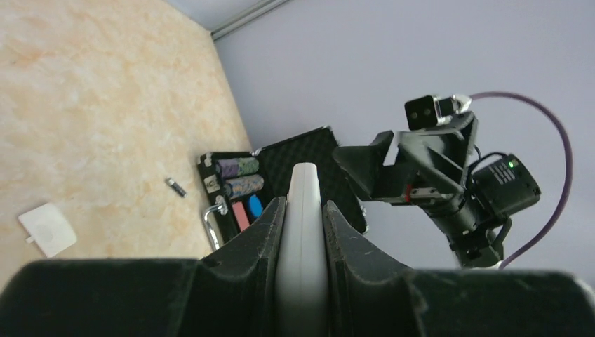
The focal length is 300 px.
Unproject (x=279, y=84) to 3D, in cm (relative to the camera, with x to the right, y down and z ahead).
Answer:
(-6.8, -25.0, 90.3)

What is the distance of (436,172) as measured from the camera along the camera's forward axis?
267mm

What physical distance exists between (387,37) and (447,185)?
670 millimetres

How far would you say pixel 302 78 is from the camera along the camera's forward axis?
886 mm

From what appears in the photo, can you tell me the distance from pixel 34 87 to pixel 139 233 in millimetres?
208

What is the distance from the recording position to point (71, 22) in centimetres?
42.2

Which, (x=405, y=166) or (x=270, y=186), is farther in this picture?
(x=270, y=186)

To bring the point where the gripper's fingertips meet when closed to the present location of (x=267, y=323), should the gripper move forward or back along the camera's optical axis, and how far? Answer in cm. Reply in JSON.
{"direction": "back", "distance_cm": 7.3}

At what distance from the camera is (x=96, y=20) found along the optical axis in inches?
18.50

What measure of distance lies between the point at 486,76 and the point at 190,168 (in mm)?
745

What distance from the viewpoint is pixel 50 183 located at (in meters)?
0.32

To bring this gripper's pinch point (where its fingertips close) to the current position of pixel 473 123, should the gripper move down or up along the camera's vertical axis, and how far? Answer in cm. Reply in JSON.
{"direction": "up", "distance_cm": 6.7}

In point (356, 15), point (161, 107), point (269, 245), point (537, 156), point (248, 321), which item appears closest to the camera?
point (248, 321)

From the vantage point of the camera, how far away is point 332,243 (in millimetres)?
95

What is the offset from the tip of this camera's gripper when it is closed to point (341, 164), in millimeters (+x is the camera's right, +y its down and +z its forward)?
(40, -23, 164)

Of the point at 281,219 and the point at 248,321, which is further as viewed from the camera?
the point at 281,219

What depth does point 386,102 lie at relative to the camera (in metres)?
0.83

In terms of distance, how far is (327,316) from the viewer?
0.08 metres

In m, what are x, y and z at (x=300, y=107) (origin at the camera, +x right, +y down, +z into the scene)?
(-0.005, -0.178, 0.891)

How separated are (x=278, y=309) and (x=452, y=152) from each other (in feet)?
0.90

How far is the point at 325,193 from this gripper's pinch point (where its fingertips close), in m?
0.64

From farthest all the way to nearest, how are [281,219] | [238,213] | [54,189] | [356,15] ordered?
[356,15] > [238,213] > [54,189] > [281,219]

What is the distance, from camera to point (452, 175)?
287mm

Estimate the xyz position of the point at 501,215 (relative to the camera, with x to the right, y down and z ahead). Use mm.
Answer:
(239, 57, 360)

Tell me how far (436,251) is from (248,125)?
2.129 feet

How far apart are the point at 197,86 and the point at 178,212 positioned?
333 millimetres

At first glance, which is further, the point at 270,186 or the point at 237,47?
the point at 237,47
